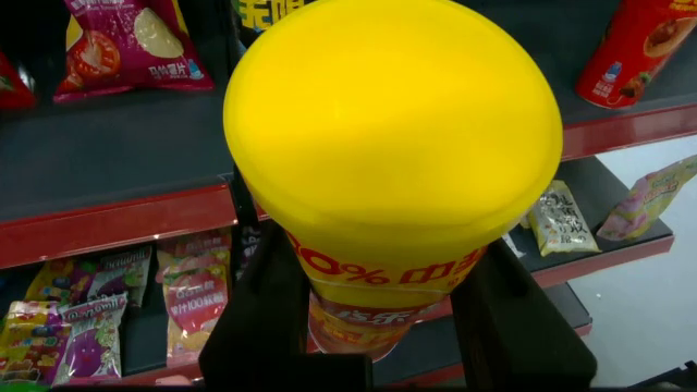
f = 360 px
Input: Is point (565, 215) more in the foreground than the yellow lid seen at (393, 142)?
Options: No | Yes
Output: No
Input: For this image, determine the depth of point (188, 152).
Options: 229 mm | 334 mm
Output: 334 mm
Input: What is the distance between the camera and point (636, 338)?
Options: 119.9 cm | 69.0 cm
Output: 119.9 cm
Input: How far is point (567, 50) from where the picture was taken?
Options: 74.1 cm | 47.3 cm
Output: 47.3 cm
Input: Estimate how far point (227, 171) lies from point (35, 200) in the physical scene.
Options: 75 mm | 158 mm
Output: 158 mm
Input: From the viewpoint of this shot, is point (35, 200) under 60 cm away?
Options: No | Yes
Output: Yes
